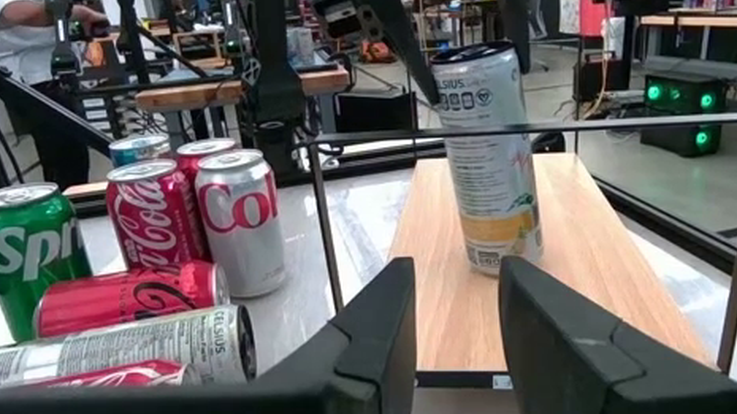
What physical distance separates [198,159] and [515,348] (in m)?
0.43

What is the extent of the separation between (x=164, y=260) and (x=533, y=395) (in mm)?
411

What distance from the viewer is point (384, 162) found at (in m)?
0.82

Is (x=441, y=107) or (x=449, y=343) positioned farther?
(x=441, y=107)

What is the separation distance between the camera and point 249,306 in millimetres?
463

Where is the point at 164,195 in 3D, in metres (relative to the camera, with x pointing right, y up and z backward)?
(-0.165, 0.009, -0.433)

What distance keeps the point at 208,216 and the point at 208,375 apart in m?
0.16

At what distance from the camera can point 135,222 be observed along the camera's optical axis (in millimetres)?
431

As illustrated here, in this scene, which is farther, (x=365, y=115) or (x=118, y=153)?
(x=365, y=115)

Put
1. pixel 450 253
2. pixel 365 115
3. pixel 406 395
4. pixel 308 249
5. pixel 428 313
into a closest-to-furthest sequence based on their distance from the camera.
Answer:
pixel 406 395 < pixel 428 313 < pixel 450 253 < pixel 308 249 < pixel 365 115

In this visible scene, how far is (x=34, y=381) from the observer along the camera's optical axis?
0.32 metres

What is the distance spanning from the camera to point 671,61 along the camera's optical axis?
11.039 feet

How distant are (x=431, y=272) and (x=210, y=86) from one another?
1.39 metres

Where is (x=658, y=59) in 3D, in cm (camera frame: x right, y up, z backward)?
(203.7, 103.4, -344.2)

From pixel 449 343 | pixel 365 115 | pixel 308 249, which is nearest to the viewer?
pixel 449 343

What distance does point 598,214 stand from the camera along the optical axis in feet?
1.40

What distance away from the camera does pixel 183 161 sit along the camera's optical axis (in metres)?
0.48

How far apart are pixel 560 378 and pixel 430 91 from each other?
28.0cm

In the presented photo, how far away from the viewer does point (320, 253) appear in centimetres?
54.2

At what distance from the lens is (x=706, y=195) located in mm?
2679

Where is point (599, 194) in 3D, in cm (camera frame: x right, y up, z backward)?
(21.8, 1.2, -46.8)

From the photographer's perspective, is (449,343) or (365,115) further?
(365,115)
